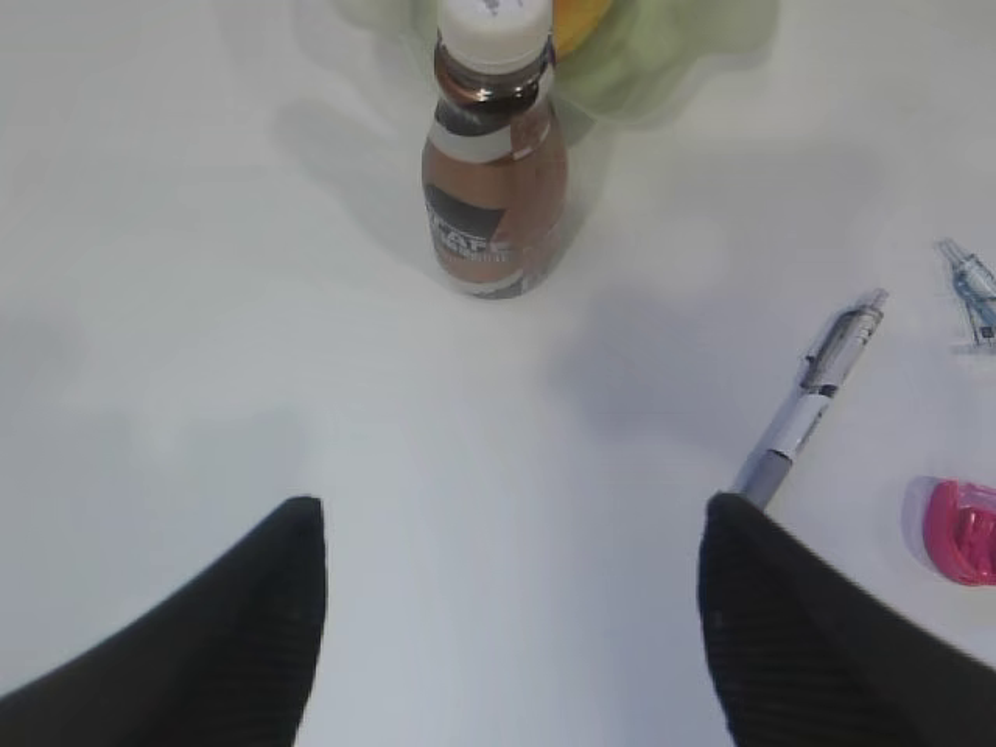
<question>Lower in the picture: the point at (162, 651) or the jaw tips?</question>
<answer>In the picture, the point at (162, 651) appears lower than the jaw tips.</answer>
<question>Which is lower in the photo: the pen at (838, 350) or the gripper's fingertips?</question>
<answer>In the photo, the gripper's fingertips appear lower than the pen at (838, 350).</answer>
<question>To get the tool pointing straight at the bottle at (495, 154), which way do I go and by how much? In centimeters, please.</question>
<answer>Roughly 0.4 cm to the left and 4.1 cm up.</answer>
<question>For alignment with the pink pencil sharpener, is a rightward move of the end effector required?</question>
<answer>Yep</answer>
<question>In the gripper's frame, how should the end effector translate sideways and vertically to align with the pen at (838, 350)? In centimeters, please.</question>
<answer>In the tool frame, pointing the fingers straight at the pen at (838, 350) calls for a shift of 14.7 cm to the right and 5.2 cm down.</answer>
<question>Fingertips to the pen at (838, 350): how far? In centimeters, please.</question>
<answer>My estimate: 26.9 cm.</answer>
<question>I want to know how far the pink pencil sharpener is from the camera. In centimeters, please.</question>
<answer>About 31.2 cm from the camera.</answer>
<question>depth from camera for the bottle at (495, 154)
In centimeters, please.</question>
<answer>25.6 cm.</answer>
